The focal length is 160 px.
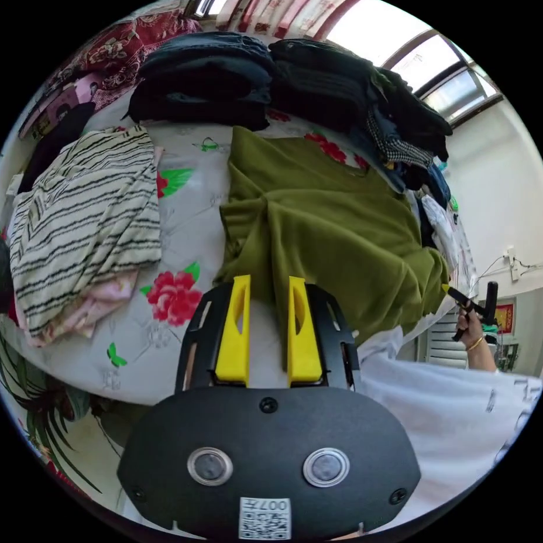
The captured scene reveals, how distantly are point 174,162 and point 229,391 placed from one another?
37.0 centimetres

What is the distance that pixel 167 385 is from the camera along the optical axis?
17.0cm

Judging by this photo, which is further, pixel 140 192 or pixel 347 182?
pixel 347 182

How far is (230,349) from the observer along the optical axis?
0.069 m

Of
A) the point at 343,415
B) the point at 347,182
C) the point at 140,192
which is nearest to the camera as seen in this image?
the point at 343,415

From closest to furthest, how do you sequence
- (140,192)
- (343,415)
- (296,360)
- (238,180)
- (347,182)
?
(343,415) < (296,360) < (140,192) < (238,180) < (347,182)

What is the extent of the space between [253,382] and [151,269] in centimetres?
22.6

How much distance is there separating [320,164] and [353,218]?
16.4cm

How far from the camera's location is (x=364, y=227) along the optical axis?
0.327 meters

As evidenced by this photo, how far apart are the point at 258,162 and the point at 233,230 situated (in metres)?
0.159

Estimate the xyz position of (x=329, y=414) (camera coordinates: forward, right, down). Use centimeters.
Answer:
(4.1, 2.0, 4.8)

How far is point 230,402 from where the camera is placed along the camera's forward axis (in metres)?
0.044

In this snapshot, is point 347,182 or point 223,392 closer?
point 223,392

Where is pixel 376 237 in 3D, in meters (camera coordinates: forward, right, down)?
(0.330, 0.240, -0.079)

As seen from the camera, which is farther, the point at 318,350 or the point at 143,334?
the point at 143,334

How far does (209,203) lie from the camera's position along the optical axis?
0.256 metres

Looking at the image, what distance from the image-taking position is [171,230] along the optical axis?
8.96 inches

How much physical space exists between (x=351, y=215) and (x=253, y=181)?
0.215 metres

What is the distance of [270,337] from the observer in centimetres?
23.4

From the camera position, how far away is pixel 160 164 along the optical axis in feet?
0.781

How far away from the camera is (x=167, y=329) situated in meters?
0.194

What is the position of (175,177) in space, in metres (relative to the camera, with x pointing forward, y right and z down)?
(0.245, -0.176, -0.174)

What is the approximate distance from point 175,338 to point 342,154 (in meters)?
0.637
